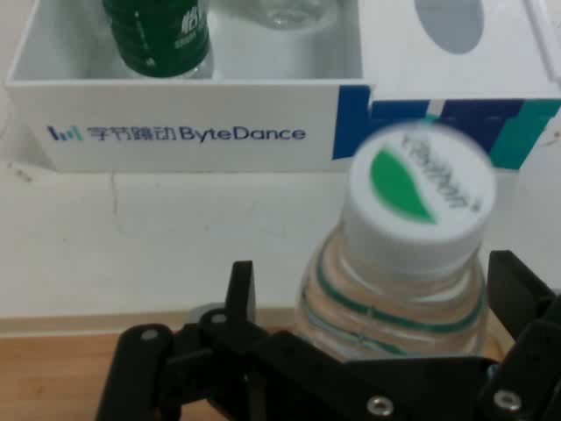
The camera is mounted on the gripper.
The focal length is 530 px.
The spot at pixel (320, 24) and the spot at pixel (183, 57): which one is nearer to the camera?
The spot at pixel (183, 57)
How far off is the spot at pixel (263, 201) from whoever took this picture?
33.8 centimetres
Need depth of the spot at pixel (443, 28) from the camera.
30.8 centimetres
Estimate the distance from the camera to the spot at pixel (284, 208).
33.5 centimetres
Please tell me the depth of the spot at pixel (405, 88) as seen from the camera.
28.5 centimetres
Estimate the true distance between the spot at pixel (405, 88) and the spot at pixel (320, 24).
15.4 centimetres
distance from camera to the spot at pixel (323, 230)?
32.7 centimetres
